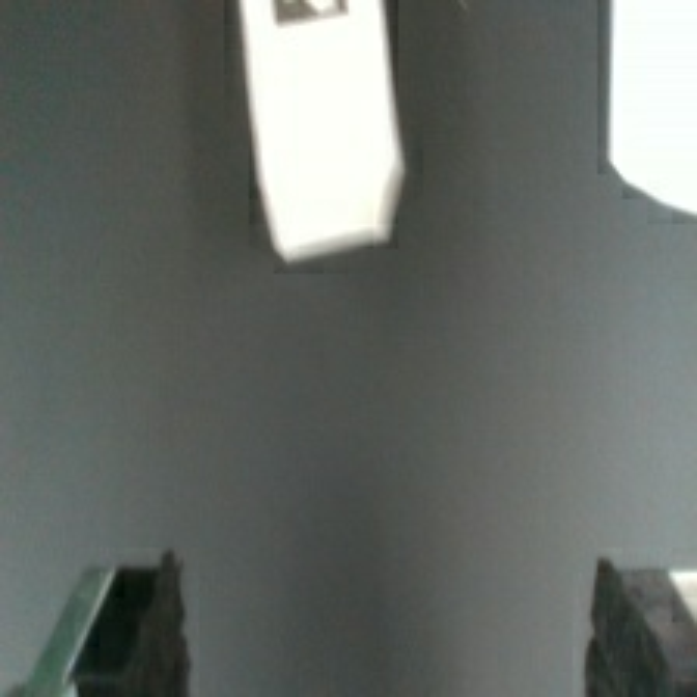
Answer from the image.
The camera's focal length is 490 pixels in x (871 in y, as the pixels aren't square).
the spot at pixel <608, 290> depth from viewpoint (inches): 6
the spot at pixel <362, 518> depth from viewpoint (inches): 5
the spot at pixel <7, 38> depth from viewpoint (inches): 5
